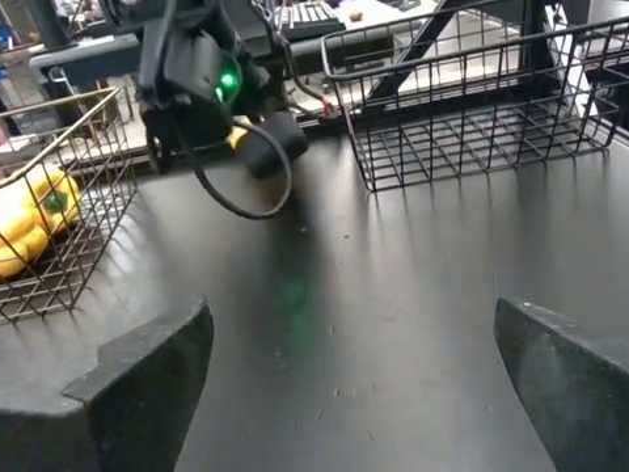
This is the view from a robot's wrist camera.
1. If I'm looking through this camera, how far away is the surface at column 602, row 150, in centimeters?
40.9 centimeters
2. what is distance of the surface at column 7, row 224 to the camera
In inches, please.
15.9 inches
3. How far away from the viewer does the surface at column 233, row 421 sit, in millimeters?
241 millimeters
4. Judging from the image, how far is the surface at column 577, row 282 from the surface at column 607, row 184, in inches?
5.5 inches
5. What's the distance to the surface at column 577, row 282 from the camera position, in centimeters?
27.7 centimeters
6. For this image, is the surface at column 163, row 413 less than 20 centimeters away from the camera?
yes
